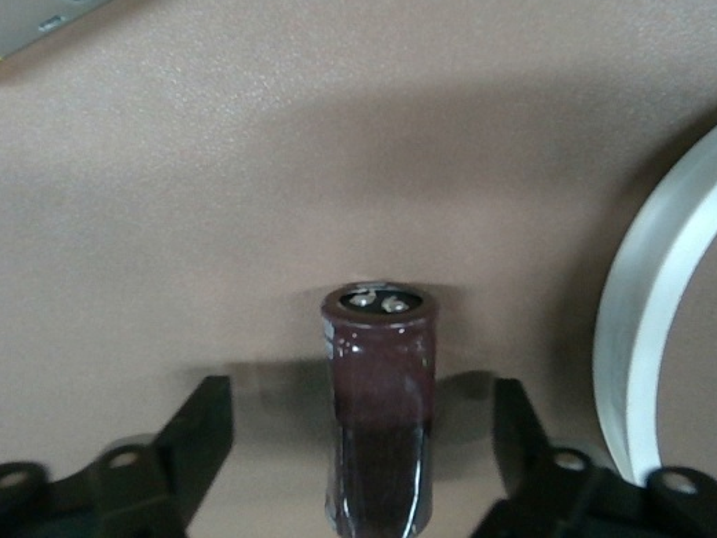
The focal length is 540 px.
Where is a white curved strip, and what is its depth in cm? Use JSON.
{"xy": [664, 245], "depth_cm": 12.6}
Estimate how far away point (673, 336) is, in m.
0.150
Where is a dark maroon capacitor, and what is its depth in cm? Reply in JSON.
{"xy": [380, 325], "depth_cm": 12.6}
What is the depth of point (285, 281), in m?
0.150
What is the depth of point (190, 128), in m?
0.143
